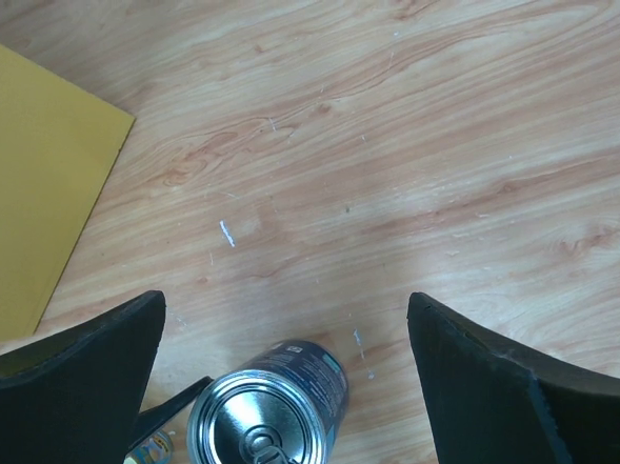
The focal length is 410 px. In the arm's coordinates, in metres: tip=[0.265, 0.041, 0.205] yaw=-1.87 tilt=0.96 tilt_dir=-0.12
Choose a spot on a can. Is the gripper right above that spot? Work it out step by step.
Can: pixel (264, 425)
Going straight down, the gripper lands at: (351, 289)
Error right in the image ≈ -0.029 m
Error up in the image ≈ -0.068 m
Image right, in the arm's axes = (cos(yaw), sin(yaw)) = (cos(-1.87), sin(-1.87)) = (-0.295, -0.956)
Image up, in the arm's axes = (-sin(yaw), cos(yaw)) = (0.956, -0.295)
Move = error right × image right + error up × image up = -0.029 × (-0.295, -0.956) + (-0.068) × (0.956, -0.295) = (-0.056, 0.048) m
Goal = tip + move = (0.265, 0.041) + (-0.056, 0.048) = (0.209, 0.089) m
Length of the move = √((-0.056)² + 0.048²) = 0.074 m
Lined up (within 0.02 m)? 0.074 ≥ 0.02, so no
